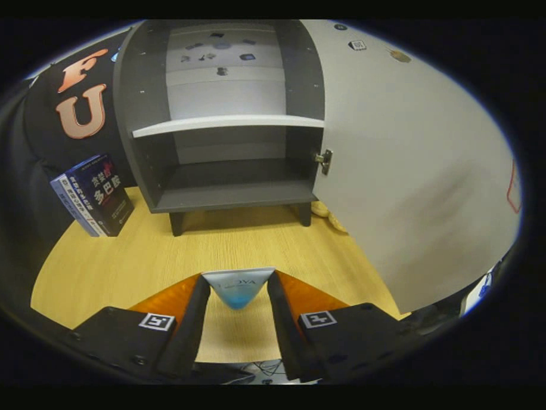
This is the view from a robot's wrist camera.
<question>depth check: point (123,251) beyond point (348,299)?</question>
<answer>yes</answer>
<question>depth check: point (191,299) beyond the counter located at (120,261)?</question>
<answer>no</answer>
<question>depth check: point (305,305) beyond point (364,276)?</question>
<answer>no</answer>
